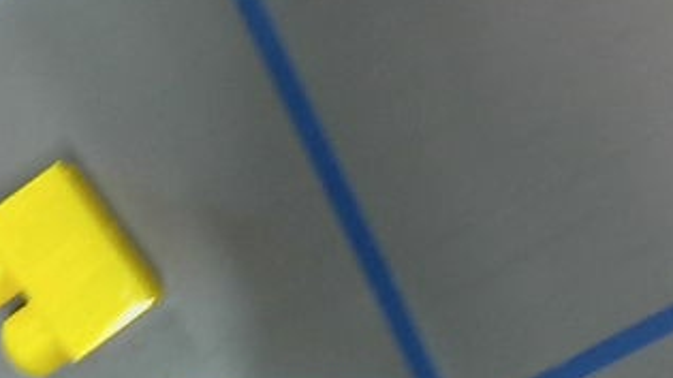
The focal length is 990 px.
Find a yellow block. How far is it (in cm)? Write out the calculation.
Position in the image: (48, 248)
Endpoints: (0, 205), (101, 342)
Size in the image = √((101 - 0)² + (342 - 205)²) = 170 px
True size ≈ 6.2 cm
Distance from the camera = focal length · true size / size in the image = 990 · 6.2 / 170 = 36.1 cm
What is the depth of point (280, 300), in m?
0.399
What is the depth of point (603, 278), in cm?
40.6
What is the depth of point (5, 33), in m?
0.390
